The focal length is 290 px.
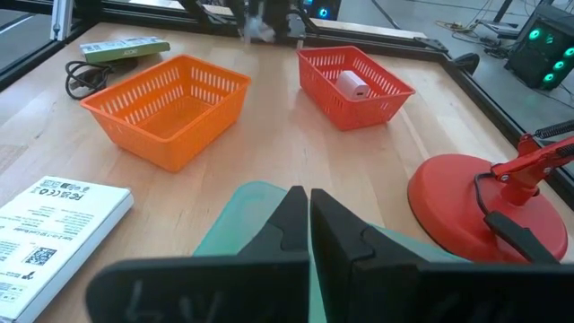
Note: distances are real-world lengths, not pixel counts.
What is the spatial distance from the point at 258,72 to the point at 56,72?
11.82 inches

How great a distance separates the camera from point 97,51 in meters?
0.410

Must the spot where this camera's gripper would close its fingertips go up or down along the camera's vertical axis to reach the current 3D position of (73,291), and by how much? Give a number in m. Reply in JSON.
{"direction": "down", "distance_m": 0.076}

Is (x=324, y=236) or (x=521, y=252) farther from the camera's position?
(x=521, y=252)

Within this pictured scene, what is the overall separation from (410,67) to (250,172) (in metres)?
0.459

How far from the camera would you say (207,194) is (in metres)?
0.292

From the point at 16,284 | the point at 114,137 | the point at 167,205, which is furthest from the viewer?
the point at 114,137

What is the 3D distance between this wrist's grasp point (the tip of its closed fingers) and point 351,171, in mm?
246

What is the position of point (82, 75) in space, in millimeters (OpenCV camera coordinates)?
(-269, -112, 383)

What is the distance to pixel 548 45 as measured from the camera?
2.747 meters

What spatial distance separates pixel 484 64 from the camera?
126.04 inches

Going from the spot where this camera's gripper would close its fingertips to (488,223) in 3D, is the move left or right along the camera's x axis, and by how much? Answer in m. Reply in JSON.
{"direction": "right", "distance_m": 0.169}

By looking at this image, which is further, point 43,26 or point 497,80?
point 497,80

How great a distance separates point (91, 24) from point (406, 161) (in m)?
0.615

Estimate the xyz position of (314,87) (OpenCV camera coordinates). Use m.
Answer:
(0.042, -0.107, 0.430)

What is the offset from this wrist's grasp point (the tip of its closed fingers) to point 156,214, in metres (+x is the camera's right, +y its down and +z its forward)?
(-0.129, 0.031, 0.157)

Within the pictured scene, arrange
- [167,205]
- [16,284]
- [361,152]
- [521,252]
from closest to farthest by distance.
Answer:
1. [16,284]
2. [521,252]
3. [167,205]
4. [361,152]

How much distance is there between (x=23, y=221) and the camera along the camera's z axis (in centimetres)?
22.1

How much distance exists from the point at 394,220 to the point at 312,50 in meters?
0.292

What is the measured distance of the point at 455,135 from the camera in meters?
0.435

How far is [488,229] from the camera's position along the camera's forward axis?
10.73 inches

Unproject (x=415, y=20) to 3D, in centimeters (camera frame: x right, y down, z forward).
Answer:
(163.4, -176.5, 365.2)

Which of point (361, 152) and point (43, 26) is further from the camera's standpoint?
point (43, 26)

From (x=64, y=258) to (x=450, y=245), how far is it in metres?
0.320

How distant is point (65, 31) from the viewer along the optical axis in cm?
49.9

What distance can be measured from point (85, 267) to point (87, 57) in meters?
0.316

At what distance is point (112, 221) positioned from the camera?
241 mm
